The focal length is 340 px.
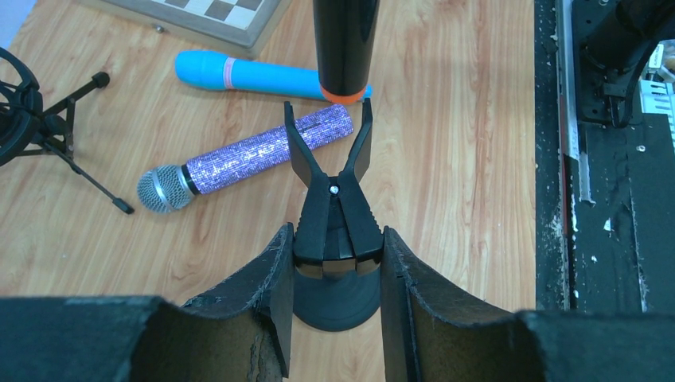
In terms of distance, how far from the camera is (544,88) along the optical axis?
44.2cm

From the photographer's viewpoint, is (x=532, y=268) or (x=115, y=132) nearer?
(x=532, y=268)

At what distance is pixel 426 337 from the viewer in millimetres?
66

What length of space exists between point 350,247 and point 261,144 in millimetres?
272

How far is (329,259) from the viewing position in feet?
0.405

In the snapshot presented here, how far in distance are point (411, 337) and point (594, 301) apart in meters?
0.365

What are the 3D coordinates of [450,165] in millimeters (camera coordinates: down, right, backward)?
(-34, 124, -400)

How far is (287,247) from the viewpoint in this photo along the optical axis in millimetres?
117

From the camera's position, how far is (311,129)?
14.83 inches

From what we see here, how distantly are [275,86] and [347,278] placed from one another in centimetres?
23.8

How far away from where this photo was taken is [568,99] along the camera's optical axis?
0.424m

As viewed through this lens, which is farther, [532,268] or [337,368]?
[532,268]

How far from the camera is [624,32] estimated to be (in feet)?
1.252

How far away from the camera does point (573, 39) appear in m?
0.448

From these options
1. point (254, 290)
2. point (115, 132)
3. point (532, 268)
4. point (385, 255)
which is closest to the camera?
point (254, 290)

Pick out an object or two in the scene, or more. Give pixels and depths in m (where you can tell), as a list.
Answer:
- blue microphone (263, 76): 0.407 m
- purple microphone (255, 155): 0.370 m
- tripod (56, 135)
- chessboard (199, 12)
- black microphone (344, 48): 0.184 m

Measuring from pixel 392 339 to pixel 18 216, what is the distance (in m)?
0.475

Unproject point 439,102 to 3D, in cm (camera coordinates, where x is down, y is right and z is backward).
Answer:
(-11.5, 12.0, -42.8)
